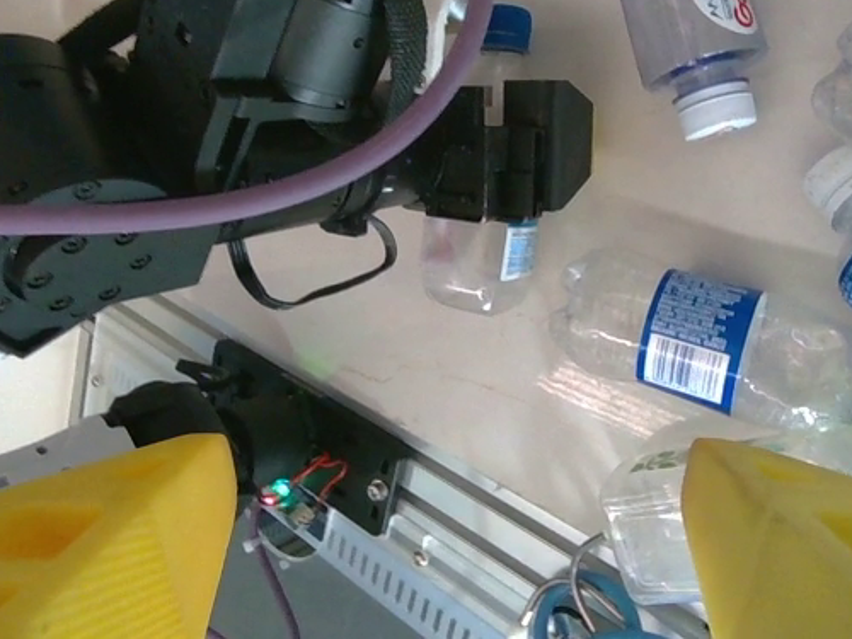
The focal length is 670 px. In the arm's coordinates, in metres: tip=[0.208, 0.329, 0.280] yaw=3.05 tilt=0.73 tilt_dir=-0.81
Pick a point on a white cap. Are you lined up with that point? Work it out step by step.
White cap: pixel (716, 109)
Where the gripper would land if lowered vertically: (753, 307)
Gap right in the picture ≈ -0.017 m
Gap up in the picture ≈ 0.084 m
Picture right, in the arm's axes = (cos(yaw), sin(yaw)) = (cos(3.05), sin(3.05)) = (-0.996, 0.091)
Picture up, in the arm's axes = (-sin(yaw), cos(yaw)) = (-0.091, -0.996)
Move = gap right × picture right + gap up × picture up = -0.017 × (-0.996, 0.091) + 0.084 × (-0.091, -0.996) = (0.009, -0.085) m
New position = tip + move = (0.208, 0.329) + (0.009, -0.085) = (0.217, 0.244) m
Distance to move = √(0.009² + (-0.085)²) = 0.085 m
Lined up (within 0.02 m)? 0.085 ≥ 0.02, so no
